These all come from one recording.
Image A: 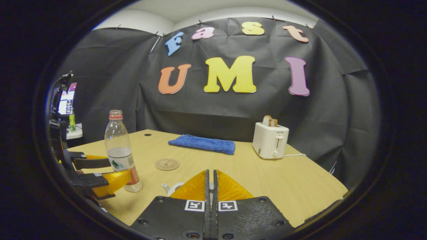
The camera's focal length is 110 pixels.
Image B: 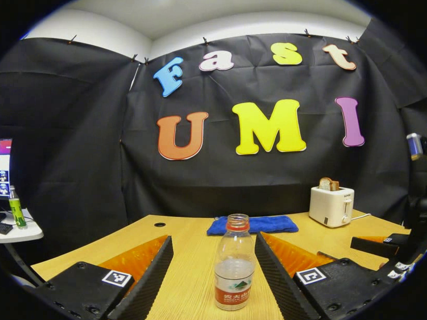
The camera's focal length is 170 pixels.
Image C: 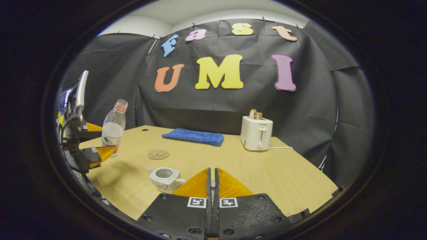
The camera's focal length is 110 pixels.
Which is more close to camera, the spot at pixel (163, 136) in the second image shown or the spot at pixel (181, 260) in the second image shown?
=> spot at pixel (181, 260) in the second image shown
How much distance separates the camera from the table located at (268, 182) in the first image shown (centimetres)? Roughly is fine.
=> 27
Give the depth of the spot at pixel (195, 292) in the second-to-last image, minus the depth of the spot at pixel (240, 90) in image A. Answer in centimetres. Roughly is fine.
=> -46
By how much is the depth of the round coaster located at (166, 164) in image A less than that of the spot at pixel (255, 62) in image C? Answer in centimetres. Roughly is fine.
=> 23
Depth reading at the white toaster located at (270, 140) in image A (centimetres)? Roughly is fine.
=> 43
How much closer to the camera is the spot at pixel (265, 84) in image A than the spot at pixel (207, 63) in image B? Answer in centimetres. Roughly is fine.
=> 28
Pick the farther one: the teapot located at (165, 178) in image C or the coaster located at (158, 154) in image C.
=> coaster
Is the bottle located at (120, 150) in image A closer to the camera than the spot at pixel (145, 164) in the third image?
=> yes
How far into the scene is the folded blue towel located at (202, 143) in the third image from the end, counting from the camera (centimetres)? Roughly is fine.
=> 58
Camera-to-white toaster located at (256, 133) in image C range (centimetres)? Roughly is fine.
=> 46
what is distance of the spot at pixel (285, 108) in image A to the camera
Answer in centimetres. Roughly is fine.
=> 58
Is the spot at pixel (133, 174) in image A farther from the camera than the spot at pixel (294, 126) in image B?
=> no
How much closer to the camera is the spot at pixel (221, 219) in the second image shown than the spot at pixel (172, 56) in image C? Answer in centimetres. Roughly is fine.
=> 15
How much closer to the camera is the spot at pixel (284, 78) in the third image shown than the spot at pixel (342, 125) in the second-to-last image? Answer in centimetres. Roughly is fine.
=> 12
